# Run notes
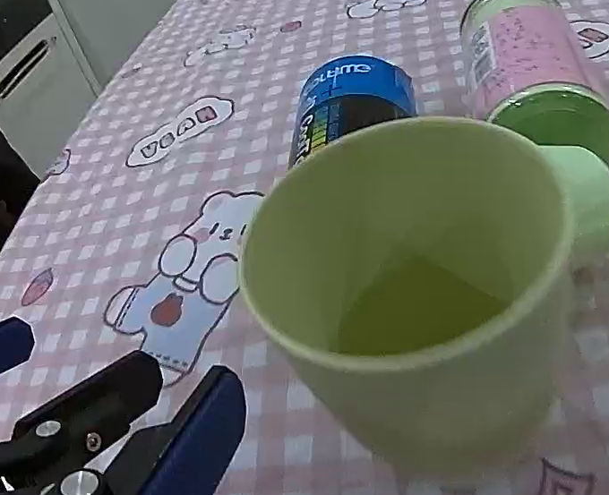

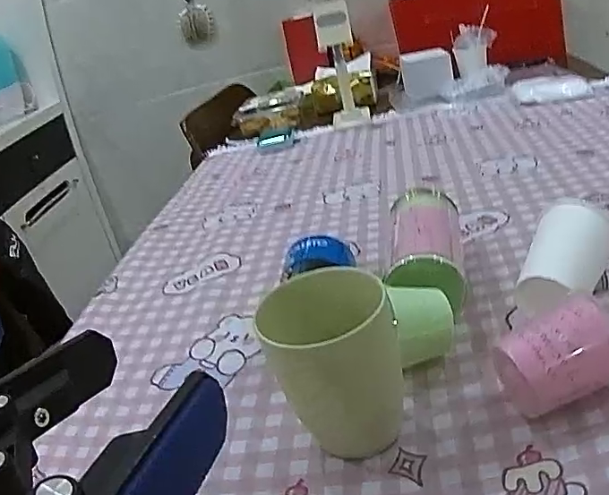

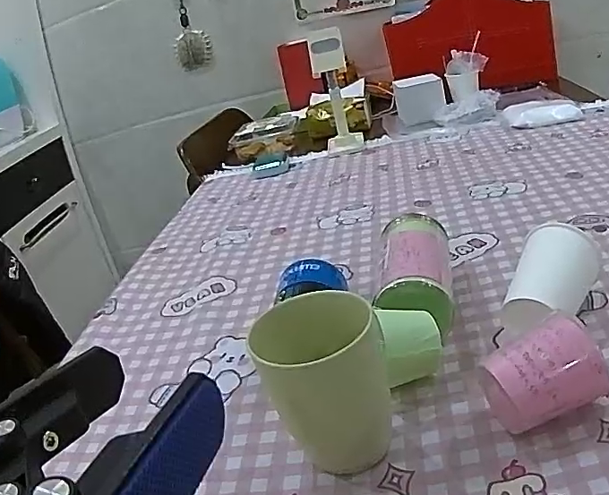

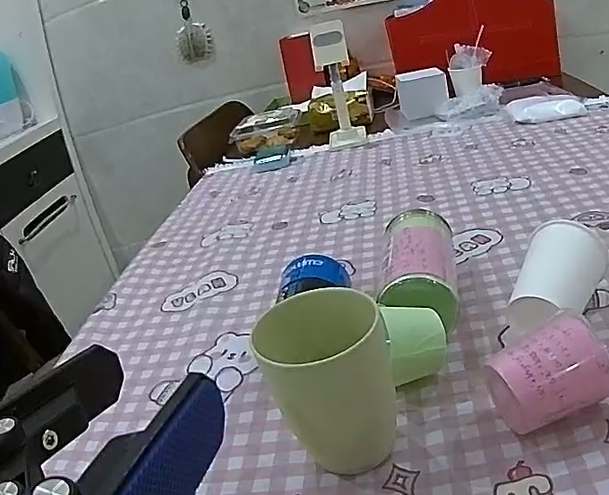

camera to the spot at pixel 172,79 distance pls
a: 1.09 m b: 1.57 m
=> b
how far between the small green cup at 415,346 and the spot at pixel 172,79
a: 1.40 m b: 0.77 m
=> a
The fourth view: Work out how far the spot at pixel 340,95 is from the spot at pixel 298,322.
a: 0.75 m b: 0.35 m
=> a
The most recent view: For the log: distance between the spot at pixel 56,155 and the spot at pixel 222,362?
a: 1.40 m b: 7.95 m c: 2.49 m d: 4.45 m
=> a
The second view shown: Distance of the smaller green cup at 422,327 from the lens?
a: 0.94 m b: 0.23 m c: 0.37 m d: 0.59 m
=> c
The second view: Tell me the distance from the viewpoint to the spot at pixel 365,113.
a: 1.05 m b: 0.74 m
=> a
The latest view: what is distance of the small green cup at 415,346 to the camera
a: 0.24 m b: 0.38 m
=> b
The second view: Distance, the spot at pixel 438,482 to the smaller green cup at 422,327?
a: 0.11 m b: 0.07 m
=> a
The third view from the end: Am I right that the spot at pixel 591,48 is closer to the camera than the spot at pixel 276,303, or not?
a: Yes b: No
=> b
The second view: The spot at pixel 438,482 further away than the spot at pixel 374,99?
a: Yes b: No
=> b
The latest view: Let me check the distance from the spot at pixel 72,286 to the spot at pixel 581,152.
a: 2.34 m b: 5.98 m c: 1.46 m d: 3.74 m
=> c
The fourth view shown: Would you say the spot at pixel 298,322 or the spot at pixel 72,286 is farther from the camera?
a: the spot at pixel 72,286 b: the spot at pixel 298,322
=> a
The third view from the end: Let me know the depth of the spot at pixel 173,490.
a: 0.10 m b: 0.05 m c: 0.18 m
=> a
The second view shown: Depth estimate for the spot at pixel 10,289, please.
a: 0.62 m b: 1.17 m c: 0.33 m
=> b
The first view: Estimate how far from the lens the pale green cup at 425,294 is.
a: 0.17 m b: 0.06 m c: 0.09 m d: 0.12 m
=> a
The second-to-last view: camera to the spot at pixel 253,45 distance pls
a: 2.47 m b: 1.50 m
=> b
